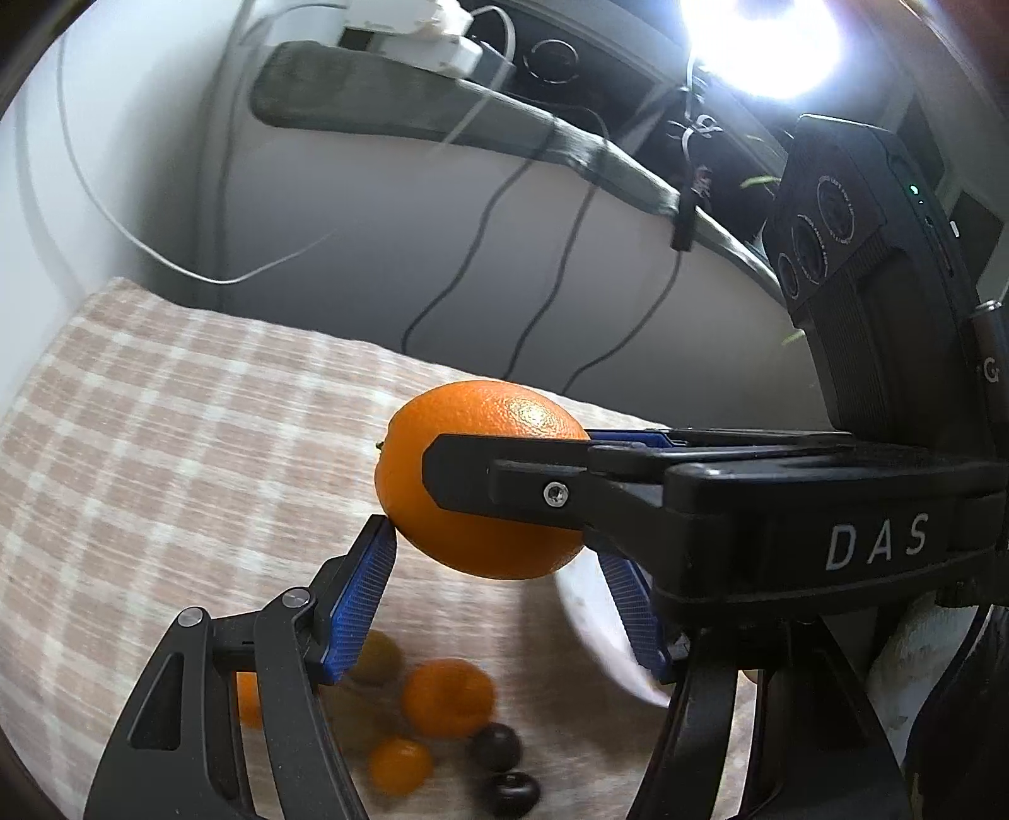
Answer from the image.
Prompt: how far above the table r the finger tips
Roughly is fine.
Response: 7 cm.

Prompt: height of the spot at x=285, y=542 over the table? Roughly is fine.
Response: 0 cm.

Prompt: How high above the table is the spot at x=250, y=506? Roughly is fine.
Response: 0 cm.

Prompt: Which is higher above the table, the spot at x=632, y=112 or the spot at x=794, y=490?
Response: The spot at x=632, y=112.

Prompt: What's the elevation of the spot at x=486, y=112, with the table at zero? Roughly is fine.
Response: 17 cm.

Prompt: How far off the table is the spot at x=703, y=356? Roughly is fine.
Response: 3 cm.

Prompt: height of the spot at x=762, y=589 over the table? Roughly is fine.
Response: 16 cm.

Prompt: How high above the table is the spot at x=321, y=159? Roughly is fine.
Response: 8 cm.

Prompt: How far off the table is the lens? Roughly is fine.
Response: 18 cm.

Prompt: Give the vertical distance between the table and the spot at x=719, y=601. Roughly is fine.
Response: 15 cm.

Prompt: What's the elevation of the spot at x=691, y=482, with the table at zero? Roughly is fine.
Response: 16 cm.

